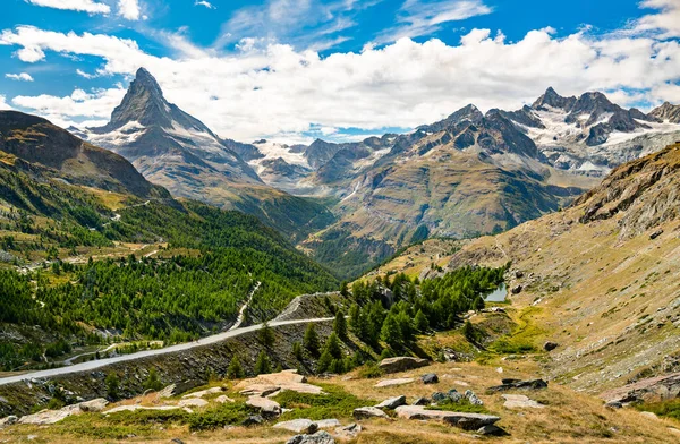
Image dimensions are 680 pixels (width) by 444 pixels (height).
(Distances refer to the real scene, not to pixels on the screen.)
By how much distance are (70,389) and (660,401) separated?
249 feet

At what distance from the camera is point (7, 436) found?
112 ft

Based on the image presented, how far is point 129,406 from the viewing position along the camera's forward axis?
145 feet

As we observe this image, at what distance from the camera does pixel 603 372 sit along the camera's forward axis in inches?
2345

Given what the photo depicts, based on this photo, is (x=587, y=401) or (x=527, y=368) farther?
(x=527, y=368)

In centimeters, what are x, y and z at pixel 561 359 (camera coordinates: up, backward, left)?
(-2582, -7981, -4155)

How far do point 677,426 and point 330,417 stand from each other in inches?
1176

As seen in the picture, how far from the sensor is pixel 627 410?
137ft

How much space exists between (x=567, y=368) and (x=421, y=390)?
118ft

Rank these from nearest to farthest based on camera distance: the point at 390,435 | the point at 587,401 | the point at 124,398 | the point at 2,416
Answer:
the point at 390,435
the point at 587,401
the point at 2,416
the point at 124,398

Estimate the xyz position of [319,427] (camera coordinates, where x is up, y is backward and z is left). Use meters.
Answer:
(-16.87, -34.91, 1.72)

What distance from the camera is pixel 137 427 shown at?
1446 inches

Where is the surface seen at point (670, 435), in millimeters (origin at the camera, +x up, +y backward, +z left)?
(-16893, -33656, -26124)

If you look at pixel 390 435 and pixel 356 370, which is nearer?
pixel 390 435

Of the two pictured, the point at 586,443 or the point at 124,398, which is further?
the point at 124,398

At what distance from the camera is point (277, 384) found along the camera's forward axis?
53.4m

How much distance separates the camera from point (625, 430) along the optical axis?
3512 cm

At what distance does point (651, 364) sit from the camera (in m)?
51.9

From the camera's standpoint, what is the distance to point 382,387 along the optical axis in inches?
2088

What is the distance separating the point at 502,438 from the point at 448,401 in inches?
394

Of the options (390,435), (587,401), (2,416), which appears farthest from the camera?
(2,416)

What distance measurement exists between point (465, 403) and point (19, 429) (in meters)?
40.5

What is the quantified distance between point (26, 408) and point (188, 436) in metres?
37.4
